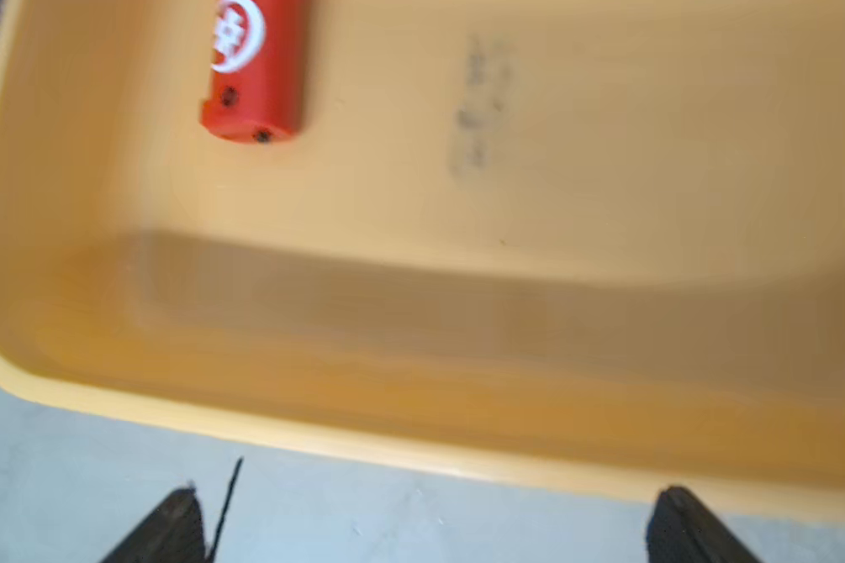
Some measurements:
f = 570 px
Query: Determine whether the yellow tray seen at (699, 207) lies to the left or right of the gripper fingers in image coordinates.
A: right B: left
Result: A
Query: Would the fingertips end up beyond the yellow tray seen at (699, 207) if the gripper moved forward exactly 11 in?
A: No B: Yes
Result: B
